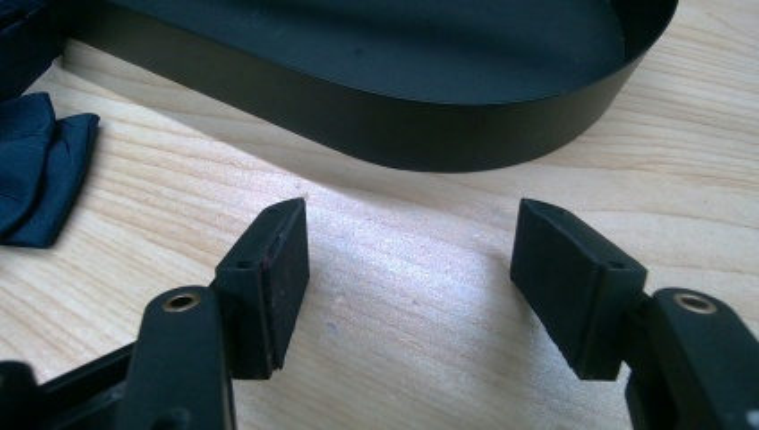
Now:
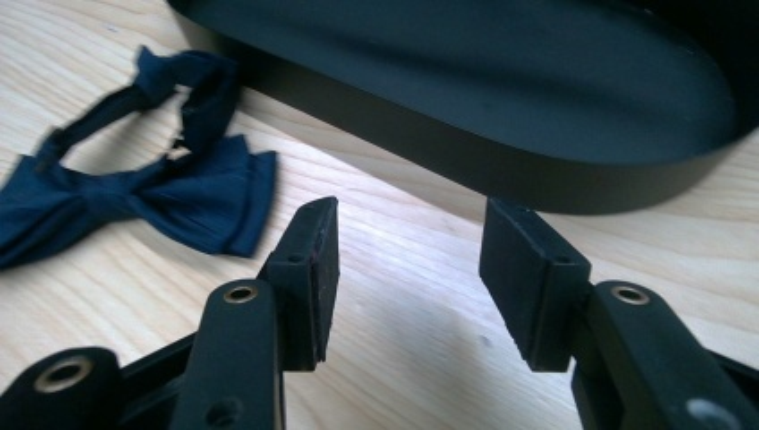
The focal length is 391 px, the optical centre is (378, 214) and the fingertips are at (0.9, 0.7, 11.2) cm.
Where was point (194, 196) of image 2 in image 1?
out of view
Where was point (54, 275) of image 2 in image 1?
out of view
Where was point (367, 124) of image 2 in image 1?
[220, 80]
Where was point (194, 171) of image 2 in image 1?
out of view
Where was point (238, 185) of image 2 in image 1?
[32, 156]
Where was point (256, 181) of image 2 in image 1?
[61, 152]
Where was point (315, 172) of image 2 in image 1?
[148, 139]
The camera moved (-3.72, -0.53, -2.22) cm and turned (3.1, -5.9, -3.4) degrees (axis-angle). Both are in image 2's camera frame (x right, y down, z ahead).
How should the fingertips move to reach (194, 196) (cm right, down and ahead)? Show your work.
Same point in image 1: out of view, so can't triangulate
Depth by eye ≈ 14.5 cm
Right of the camera = (x − centre x) × depth ÷ focal length = (194 − 378) × 14.5 ÷ 391 = -6.8 cm
Down from the camera = (y − centre y) × depth ÷ focal length = (196 − 214) × 14.5 ÷ 391 = -0.7 cm
Offset = (right, down, depth) − fingertips = (-6.8, -0.7, 14.5) − (0.9, 0.7, 11.2) = (-7.7, -1.4, 3.3) cm
Between the fingers? no
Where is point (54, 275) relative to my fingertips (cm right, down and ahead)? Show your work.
Same point in image 1: out of view, so can't triangulate
Depth by eye ≈ 14.5 cm
Right of the camera ≈ -12.2 cm
Down from the camera ≈ 2.3 cm
Offset = (right, down, depth) − fingertips = (-12.2, 2.3, 14.5) − (0.9, 0.7, 11.2) = (-13.1, 1.6, 3.3) cm
Between the fingers? no
